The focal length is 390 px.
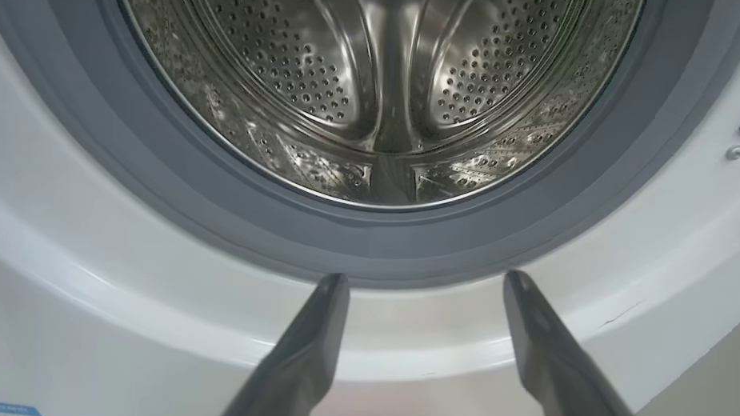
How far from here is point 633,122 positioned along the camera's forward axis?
0.665 ft

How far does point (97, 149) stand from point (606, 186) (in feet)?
0.901

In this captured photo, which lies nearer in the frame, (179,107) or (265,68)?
(179,107)

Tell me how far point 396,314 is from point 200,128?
189 mm

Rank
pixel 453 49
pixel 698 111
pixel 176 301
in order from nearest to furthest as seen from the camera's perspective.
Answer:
pixel 698 111, pixel 176 301, pixel 453 49

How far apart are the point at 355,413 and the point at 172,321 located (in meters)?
0.163

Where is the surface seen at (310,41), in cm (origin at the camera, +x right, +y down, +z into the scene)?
(-7.3, -21.3, 53.9)

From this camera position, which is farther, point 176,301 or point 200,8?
point 200,8

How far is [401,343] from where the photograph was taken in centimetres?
29.7

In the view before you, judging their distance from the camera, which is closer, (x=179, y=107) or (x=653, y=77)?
(x=653, y=77)

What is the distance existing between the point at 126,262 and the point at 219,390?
12.3 cm

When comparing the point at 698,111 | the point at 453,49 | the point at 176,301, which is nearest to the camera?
the point at 698,111

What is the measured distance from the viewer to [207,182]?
0.826ft

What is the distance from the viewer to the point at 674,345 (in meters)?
0.270

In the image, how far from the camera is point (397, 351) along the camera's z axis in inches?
11.84

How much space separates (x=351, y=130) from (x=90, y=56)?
415 millimetres

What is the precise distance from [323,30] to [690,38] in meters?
0.436

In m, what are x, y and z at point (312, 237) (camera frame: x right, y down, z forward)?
(-0.037, 0.020, 0.265)

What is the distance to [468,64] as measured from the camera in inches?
20.80

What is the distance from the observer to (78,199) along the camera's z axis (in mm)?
236

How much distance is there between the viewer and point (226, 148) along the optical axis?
0.303 metres

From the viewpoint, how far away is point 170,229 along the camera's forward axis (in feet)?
0.811

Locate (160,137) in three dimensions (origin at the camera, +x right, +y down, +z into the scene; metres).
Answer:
(-0.117, -0.039, 0.242)
